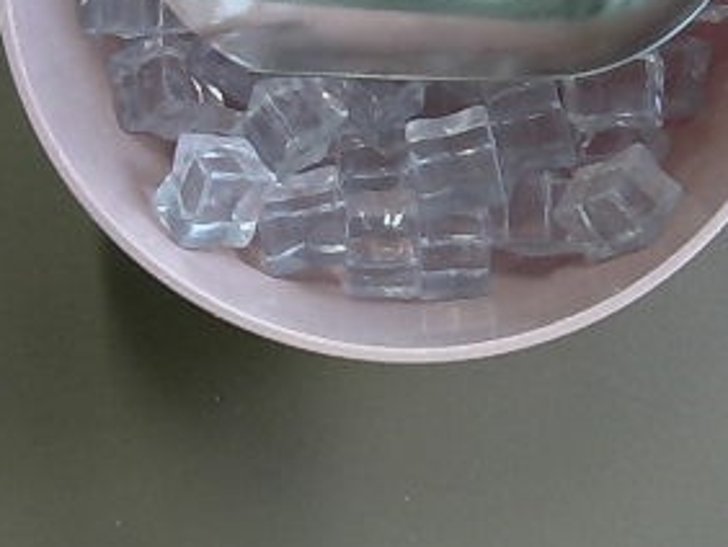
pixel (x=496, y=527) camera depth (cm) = 36.9
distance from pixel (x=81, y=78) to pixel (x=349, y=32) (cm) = 7.3
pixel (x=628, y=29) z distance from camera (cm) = 28.2
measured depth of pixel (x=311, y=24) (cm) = 29.6
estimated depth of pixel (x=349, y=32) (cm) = 29.6
